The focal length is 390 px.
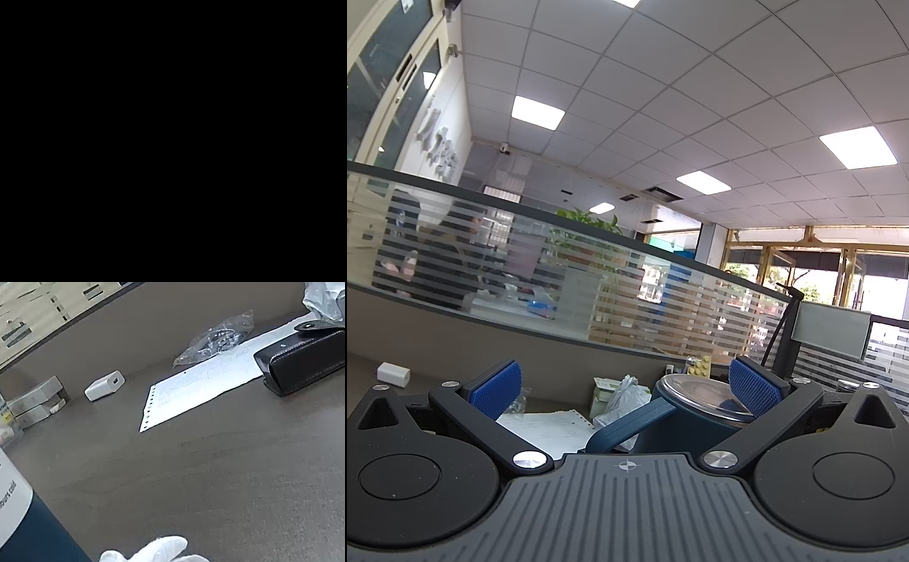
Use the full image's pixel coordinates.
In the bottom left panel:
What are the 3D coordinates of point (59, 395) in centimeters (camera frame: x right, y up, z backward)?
(-20.7, 5.4, -70.6)

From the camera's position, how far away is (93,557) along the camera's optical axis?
0.22 m

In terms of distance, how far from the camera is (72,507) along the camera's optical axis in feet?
1.00

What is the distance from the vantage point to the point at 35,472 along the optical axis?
1.442ft

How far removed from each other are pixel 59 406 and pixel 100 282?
0.24 m

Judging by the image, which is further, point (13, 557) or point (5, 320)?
point (5, 320)

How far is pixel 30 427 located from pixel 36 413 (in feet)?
0.09

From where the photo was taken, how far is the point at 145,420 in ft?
1.29

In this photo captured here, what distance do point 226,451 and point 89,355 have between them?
0.44 m

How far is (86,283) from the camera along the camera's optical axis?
0.58 m

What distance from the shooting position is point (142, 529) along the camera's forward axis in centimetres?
22.6

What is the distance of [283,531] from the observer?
0.17m

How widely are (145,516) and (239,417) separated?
0.11 m

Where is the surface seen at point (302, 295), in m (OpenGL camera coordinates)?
(0.166, 0.167, -0.465)

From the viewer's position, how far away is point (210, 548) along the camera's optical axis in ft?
0.60

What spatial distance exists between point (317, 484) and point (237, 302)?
1.234ft

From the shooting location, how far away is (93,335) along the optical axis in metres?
0.62

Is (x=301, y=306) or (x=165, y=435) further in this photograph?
(x=301, y=306)

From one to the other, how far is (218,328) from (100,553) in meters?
0.36

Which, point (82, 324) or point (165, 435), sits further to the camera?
point (82, 324)

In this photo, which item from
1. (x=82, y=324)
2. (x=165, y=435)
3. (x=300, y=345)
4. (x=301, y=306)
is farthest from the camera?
(x=82, y=324)

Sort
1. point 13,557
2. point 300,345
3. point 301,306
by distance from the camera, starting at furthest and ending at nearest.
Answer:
1. point 301,306
2. point 300,345
3. point 13,557

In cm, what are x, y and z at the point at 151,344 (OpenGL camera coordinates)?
(-2.9, 12.0, -59.2)
